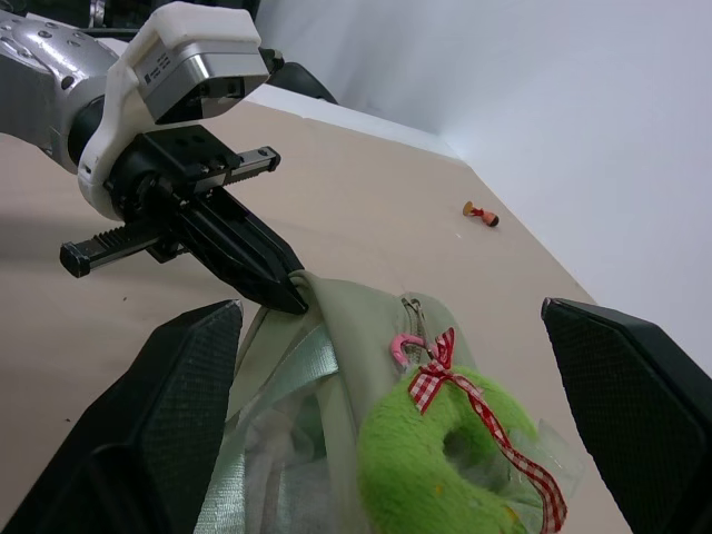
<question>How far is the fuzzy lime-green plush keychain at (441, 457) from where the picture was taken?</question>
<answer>0.116 m</answer>
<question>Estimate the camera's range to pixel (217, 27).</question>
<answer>0.157 m</answer>
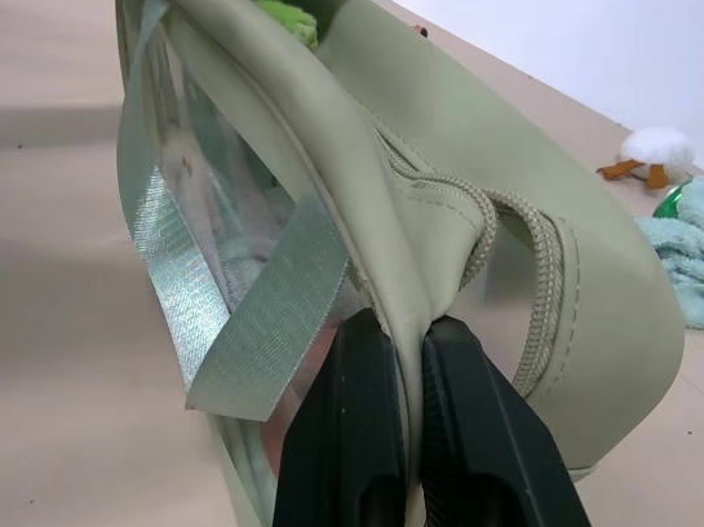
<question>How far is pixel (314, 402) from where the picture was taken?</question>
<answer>0.070 m</answer>
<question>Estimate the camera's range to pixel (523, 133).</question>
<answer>0.135 m</answer>
